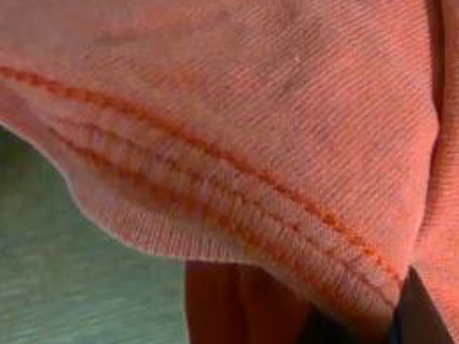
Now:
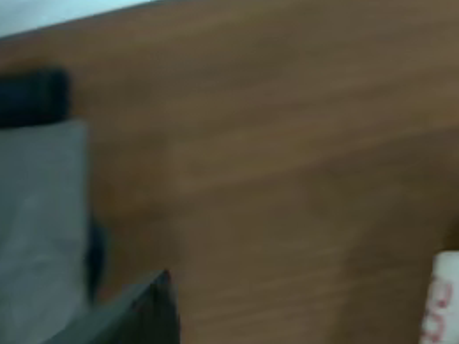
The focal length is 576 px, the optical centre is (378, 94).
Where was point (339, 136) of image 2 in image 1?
out of view
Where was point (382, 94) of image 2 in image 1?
out of view
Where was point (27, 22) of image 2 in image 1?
out of view
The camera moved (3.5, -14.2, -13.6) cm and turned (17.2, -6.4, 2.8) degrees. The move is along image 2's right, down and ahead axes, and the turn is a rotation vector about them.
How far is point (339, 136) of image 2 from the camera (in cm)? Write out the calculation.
Match in image 1: out of view, so can't triangulate
Depth by eye: about 39.9 cm
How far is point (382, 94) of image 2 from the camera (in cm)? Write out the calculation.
Match in image 1: out of view, so can't triangulate
Depth by eye: about 40.9 cm
